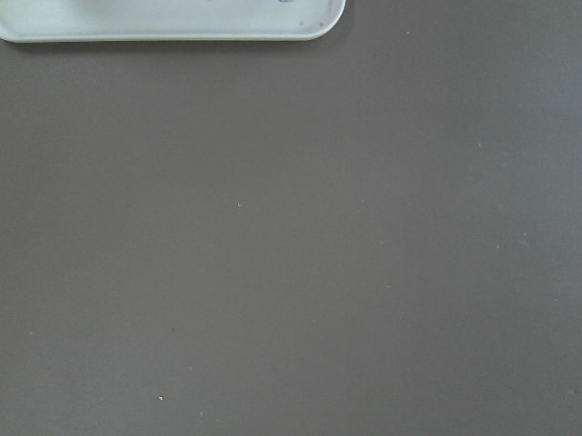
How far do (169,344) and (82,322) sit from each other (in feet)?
0.256

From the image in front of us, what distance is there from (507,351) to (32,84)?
46.6 centimetres

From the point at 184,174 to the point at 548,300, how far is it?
328 millimetres

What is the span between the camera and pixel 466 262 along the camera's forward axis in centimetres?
35.9

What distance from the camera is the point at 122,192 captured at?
1.185 ft

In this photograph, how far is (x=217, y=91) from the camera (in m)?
0.358

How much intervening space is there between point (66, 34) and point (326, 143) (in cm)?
23.6

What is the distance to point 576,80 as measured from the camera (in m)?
0.354

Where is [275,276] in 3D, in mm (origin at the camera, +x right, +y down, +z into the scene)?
(-14, 48, 361)

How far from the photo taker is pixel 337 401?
0.363 meters

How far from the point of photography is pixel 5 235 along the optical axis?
1.193 ft

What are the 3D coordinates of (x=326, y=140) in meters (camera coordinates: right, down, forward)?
(0.030, -0.068, 0.358)

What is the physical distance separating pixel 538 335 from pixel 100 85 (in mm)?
430

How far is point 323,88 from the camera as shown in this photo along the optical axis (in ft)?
1.171

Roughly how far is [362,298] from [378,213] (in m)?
0.073

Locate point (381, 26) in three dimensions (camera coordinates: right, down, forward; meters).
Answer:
(0.076, -0.163, 0.355)

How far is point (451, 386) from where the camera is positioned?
36.2cm

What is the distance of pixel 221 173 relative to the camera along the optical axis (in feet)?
1.180
